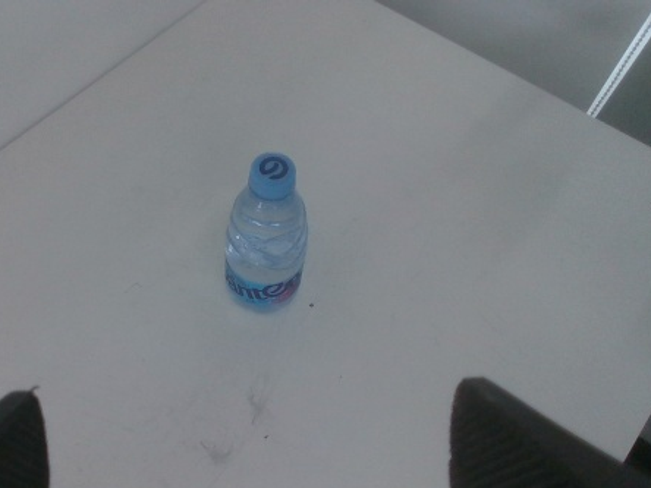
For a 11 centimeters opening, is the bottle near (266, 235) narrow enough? yes
